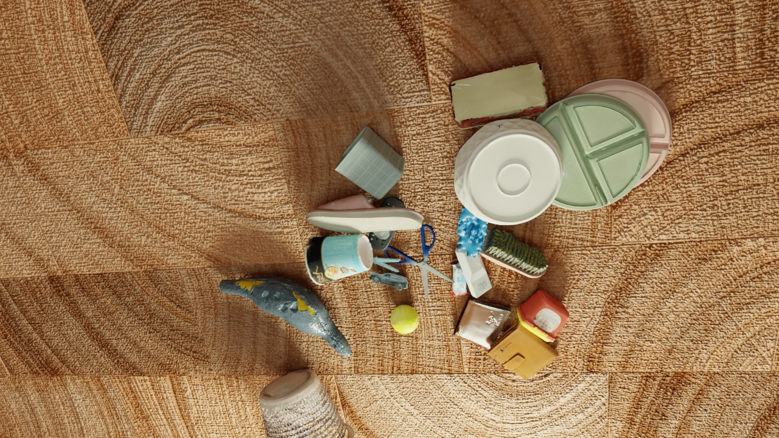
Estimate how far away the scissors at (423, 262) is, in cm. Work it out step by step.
Opposite edges: (420, 229), (452, 281)
Actual span across the view ≈ 13.4 cm
Apparent span = √((452 − 420)² + (281 − 229)²) = 61 px
Focal length ≈ 560 px
Distance = focal length × actual span / apparent span = 560 × 13.4 / 61 = 123.0 cm
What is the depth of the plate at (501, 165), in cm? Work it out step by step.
Opposite edges: (453, 171), (562, 171)
Actual span across the view ≈ 19.7 cm
Apparent span = 562 − 453 = 109 px
Distance = focal length × actual span / apparent span = 560 × 19.7 / 109 = 101.2 cm
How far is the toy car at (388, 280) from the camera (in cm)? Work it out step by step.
Opposite edges: (369, 274), (408, 285)
Actual span across the view ≈ 9.0 cm
Apparent span = √((408 − 369)² + (285 − 274)²) = 41 px
Distance = focal length × actual span / apparent span = 560 × 9.0 / 41 = 122.9 cm
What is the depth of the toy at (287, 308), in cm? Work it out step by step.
Opposite edges: (220, 282), (351, 352)
Actual span across the view ≈ 34.9 cm
Apparent span = √((351 − 220)² + (352 − 282)²) = 149 px
Distance = focal length × actual span / apparent span = 560 × 34.9 / 149 = 131.2 cm
